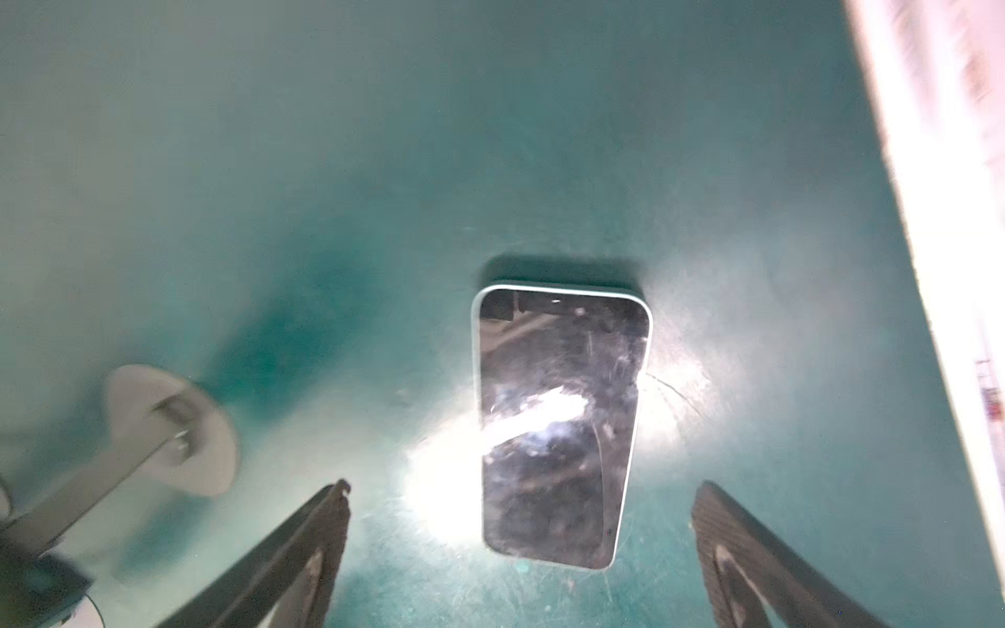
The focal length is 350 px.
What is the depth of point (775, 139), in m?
0.12
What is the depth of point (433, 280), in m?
0.16
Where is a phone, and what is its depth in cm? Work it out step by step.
Location: (560, 341)
Endpoints: (479, 410), (634, 434)
Apparent size = √((634 − 479)² + (434 − 410)²) = 157 px
Real size ≈ 7.3 cm
Distance = focal length × real size / apparent size = 350 × 7.3 / 157 = 16.3 cm
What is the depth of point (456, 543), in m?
0.21
